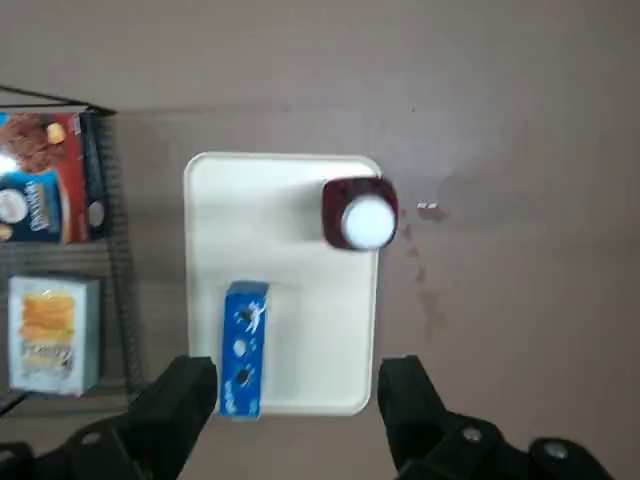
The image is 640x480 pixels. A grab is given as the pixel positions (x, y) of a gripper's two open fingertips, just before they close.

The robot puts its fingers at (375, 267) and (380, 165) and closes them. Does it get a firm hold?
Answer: Yes

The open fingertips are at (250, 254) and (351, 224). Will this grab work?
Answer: No

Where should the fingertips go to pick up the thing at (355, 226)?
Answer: [[361, 168], [369, 265]]

